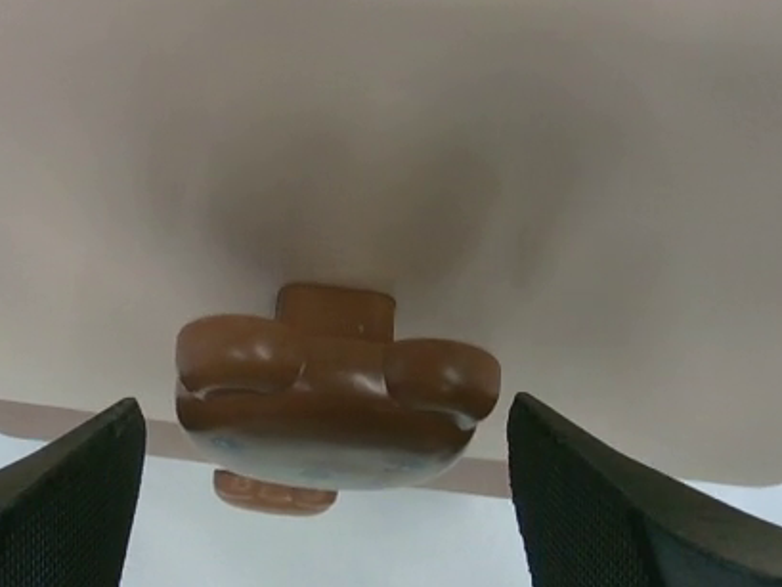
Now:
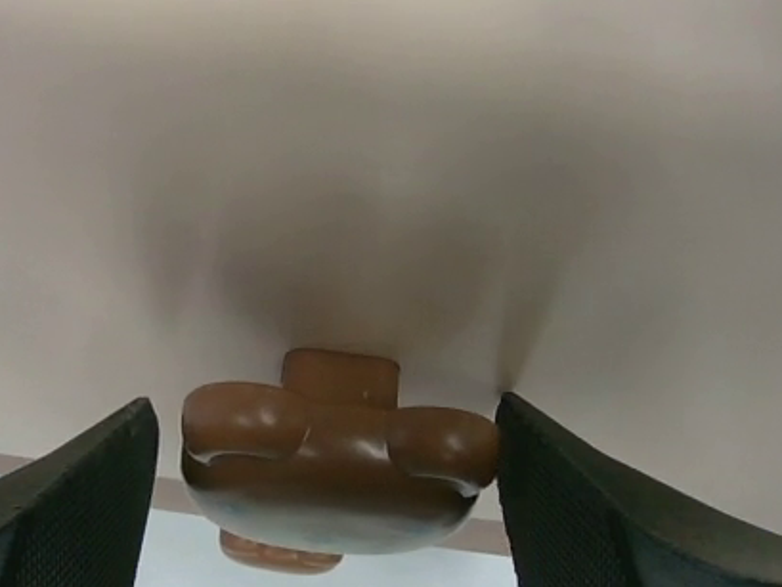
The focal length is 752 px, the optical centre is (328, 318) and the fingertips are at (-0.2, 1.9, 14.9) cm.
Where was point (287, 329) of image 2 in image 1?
[281, 265]
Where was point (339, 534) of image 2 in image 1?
[335, 469]
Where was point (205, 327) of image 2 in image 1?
[196, 265]
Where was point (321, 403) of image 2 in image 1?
[317, 336]
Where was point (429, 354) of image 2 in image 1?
[424, 289]
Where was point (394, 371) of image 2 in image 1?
[390, 306]
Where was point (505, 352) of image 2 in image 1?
[500, 289]
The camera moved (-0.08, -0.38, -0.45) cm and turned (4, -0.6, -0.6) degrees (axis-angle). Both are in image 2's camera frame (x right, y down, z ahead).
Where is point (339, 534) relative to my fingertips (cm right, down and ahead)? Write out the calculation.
Match in image 1: (335, 469)
Lens distortion: small
With the camera's turn undone = (335, 469) rotated by (-4, 0.6, 0.6) degrees = (341, 525)
Parallax in y = 525 - 534 = -9 px, too small to triangulate
Estimated depth ~ 13.4 cm
Right of the camera = (x - centre x) * depth / focal length = (339 - 328) * 13.4 / 752 = 0.2 cm
Down from the camera = (y - centre y) * depth / focal length = (534 - 318) * 13.4 / 752 = 3.8 cm
Offset = (right, down, depth) - fingertips = (0.2, 3.8, 13.4) - (-0.2, 1.9, 14.9) = (0.4, 1.9, -1.5) cm
Between the fingers? maybe
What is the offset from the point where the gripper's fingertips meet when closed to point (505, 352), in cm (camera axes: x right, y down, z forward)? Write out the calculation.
Match in image 1: (500, 289)
Lens distortion: small
With the camera's turn undone = (500, 289) rotated by (-4, 0.6, 0.6) degrees = (508, 343)
Parallax in y = 343 - 352 = -9 px, too small to triangulate
Estimated depth ~ 13.2 cm
Right of the camera = (x - centre x) * depth / focal length = (505 - 328) * 13.2 / 752 = 3.1 cm
Down from the camera = (y - centre y) * depth / focal length = (352 - 318) * 13.2 / 752 = 0.6 cm
Offset = (right, down, depth) - fingertips = (3.1, 0.6, 13.2) - (-0.2, 1.9, 14.9) = (3.3, -1.3, -1.7) cm
Between the fingers? no
